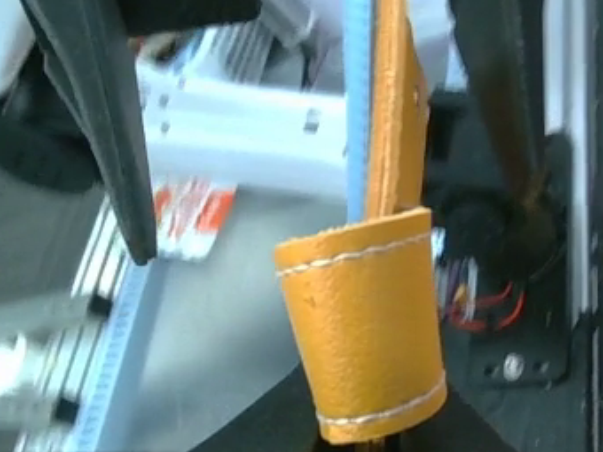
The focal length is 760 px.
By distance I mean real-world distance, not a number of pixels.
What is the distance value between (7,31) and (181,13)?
236 mm

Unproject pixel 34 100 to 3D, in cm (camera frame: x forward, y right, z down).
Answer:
(47.4, -15.4, -7.4)

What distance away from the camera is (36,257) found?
8.686 ft

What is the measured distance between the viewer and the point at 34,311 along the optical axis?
2.814 feet

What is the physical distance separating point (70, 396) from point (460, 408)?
0.730 metres

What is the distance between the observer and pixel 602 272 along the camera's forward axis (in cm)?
50.0

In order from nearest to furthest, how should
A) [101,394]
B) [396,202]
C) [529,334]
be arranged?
[396,202] < [529,334] < [101,394]

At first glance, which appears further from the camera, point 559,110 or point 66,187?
point 559,110

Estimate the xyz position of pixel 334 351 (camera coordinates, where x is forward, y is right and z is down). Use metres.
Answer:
(0.084, 0.004, 0.014)

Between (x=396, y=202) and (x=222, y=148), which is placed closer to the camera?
(x=396, y=202)

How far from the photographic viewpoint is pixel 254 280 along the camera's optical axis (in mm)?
706

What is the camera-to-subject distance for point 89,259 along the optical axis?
2.907ft

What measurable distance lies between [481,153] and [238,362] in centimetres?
32.7

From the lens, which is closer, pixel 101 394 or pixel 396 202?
pixel 396 202

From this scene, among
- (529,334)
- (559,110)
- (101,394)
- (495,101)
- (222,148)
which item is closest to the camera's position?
(495,101)

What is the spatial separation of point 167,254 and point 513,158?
2.080ft

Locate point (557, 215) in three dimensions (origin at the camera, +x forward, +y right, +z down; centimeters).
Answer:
(51.5, 18.0, -0.7)

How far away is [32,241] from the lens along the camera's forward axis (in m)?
2.717

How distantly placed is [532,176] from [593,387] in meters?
0.324

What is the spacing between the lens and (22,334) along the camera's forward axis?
86.5cm

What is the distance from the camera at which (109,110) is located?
0.165 meters

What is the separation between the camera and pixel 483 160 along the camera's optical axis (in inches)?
16.68

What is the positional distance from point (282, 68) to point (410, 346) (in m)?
0.769
